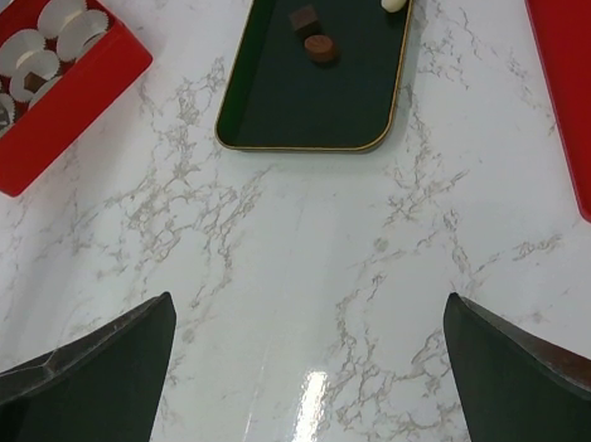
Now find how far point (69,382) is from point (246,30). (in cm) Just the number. 51.7
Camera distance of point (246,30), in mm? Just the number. 547
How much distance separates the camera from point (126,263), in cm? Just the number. 51.1
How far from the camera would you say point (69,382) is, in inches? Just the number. 3.4
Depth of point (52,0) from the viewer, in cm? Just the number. 68.5
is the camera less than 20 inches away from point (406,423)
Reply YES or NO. YES
